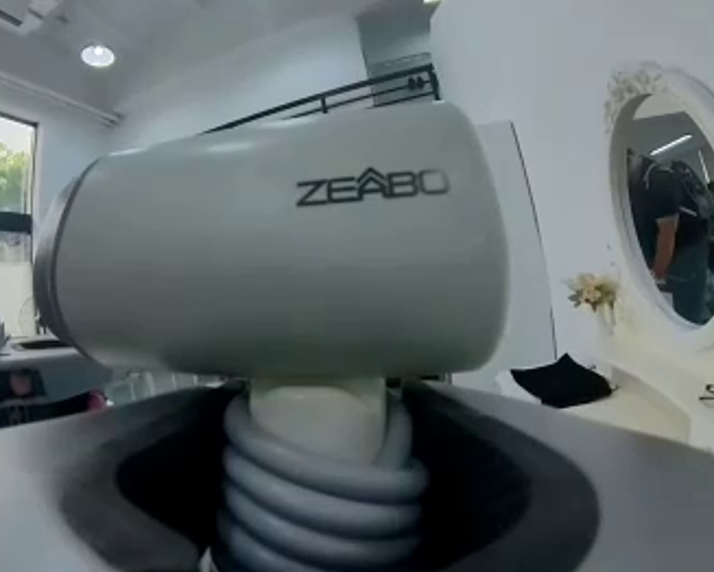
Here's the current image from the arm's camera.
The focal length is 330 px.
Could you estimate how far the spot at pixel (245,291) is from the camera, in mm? 74
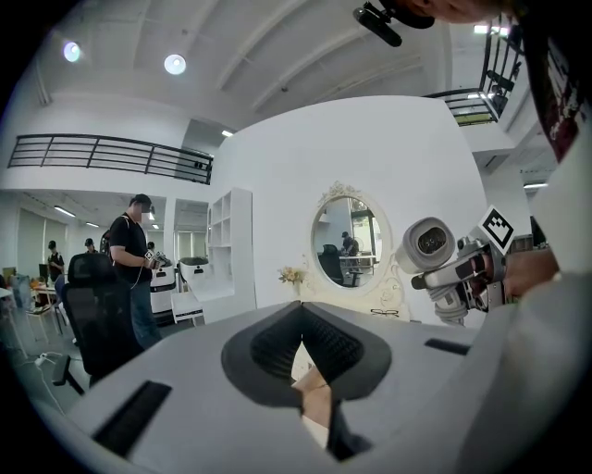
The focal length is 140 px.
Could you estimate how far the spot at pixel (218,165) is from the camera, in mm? 2655
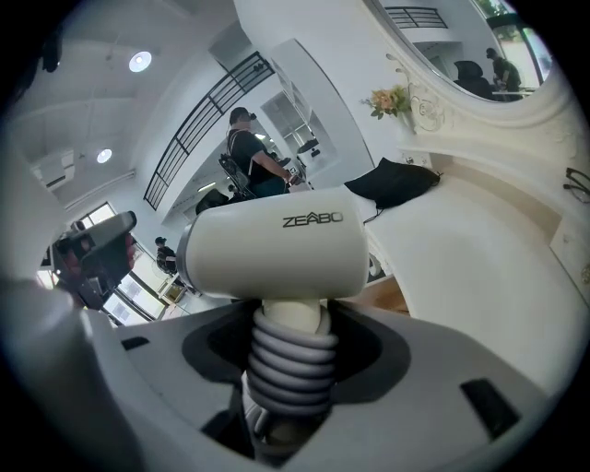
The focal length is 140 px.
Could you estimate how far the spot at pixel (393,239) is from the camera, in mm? 263
